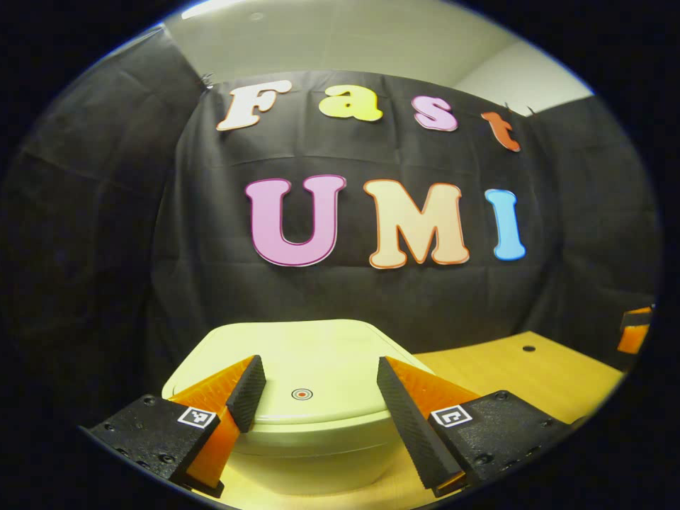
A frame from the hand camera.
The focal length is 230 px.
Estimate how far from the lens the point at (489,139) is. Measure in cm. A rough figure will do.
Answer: 65 cm
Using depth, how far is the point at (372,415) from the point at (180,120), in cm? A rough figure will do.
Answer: 102 cm
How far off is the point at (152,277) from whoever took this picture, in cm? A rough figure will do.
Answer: 58 cm
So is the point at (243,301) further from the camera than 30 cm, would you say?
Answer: yes
